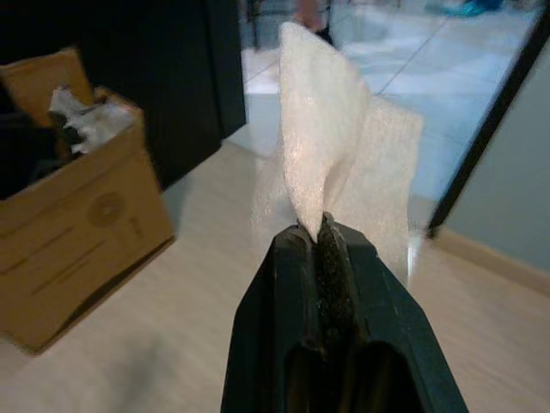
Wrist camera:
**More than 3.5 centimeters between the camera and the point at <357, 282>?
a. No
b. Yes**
b. Yes

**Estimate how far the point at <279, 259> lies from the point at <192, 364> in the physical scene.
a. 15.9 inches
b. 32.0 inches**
b. 32.0 inches

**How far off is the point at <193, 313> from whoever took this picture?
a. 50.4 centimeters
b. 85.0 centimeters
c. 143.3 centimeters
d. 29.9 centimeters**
b. 85.0 centimeters

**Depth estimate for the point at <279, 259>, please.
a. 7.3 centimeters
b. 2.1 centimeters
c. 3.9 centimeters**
a. 7.3 centimeters

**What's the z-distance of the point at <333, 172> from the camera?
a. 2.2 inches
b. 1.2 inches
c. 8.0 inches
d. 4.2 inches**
d. 4.2 inches

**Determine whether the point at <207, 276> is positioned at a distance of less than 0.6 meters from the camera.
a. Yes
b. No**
b. No

